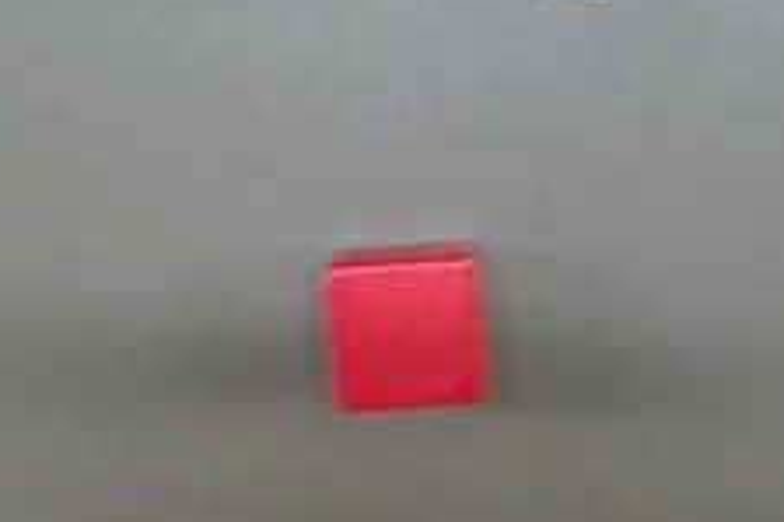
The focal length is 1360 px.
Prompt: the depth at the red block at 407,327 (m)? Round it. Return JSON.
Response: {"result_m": 0.44}

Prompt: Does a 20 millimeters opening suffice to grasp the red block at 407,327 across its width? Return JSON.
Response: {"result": false}

